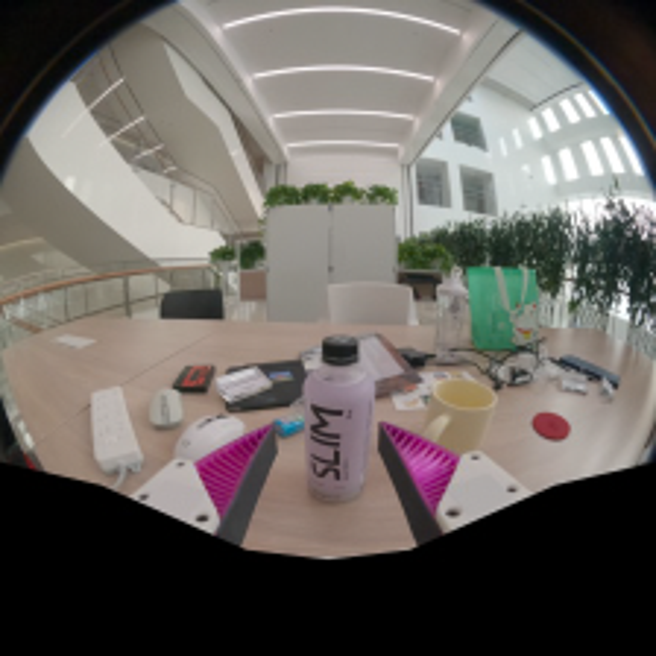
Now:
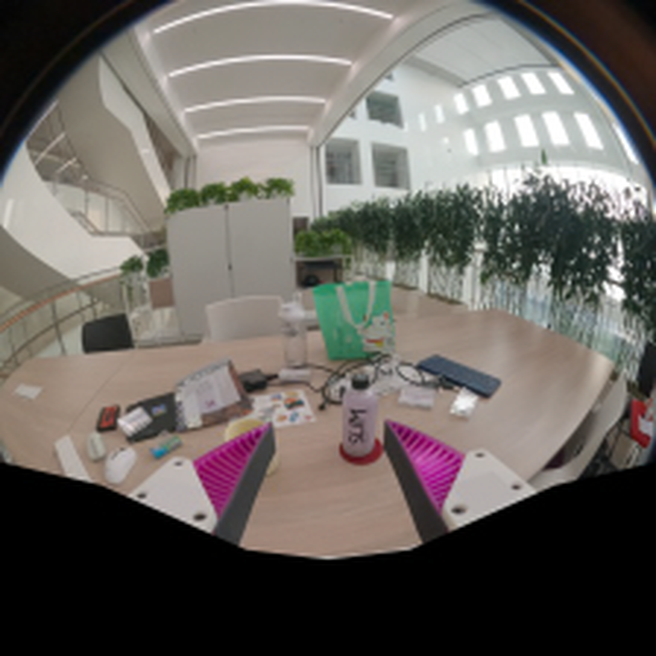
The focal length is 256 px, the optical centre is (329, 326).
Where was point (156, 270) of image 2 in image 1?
[249, 263]
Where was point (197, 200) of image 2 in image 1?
[298, 198]
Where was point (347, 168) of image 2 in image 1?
[436, 190]
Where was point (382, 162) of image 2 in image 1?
[469, 186]
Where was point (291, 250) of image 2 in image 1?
[394, 259]
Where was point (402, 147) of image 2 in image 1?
[488, 172]
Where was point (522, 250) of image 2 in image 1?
[606, 277]
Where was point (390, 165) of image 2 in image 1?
[477, 190]
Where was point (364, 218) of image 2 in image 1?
[461, 238]
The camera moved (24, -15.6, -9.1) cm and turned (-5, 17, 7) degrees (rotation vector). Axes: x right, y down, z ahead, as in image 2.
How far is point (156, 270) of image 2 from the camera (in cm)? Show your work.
In image 1: (249, 263)
Lens distortion: too large to triangulate
Depth ≈ 266.5 cm
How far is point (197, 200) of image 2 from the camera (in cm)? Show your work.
In image 1: (298, 198)
Lens distortion: too large to triangulate
Depth ≈ 255.4 cm
